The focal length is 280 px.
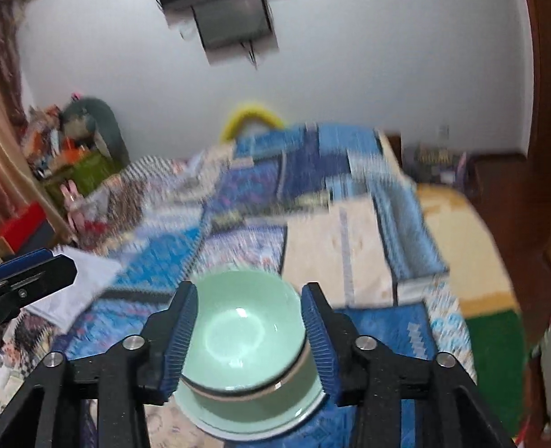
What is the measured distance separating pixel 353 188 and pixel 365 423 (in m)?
0.614

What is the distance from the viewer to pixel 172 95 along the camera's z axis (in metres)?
1.520

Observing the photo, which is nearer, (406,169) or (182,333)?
(182,333)

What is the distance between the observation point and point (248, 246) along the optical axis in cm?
48.6

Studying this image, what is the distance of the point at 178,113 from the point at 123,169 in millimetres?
576

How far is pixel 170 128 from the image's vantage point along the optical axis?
164.8 centimetres

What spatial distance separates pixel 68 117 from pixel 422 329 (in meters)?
2.116

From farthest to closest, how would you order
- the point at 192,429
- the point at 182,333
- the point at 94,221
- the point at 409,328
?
the point at 94,221 → the point at 409,328 → the point at 192,429 → the point at 182,333

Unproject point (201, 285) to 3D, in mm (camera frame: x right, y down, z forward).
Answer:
(-84, 70, 307)

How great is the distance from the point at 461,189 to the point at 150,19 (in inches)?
80.05

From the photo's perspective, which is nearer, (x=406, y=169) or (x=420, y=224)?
(x=420, y=224)

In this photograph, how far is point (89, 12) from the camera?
1.117 meters

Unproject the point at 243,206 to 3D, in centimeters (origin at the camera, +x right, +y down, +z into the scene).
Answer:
(-8.4, -4.6, 72.8)

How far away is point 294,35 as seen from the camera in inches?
51.00

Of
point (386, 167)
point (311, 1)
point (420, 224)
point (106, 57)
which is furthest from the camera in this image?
point (106, 57)

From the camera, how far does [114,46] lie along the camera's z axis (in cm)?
129.3

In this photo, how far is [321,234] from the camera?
0.481 m

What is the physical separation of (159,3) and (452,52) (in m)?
1.803

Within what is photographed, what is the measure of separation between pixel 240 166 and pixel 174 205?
256mm

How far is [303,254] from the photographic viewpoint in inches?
17.85

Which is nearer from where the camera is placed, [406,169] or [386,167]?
[386,167]

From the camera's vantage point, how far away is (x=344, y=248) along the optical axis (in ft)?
1.473

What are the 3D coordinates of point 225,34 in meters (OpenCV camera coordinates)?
(-0.241, -1.025, 1.236)
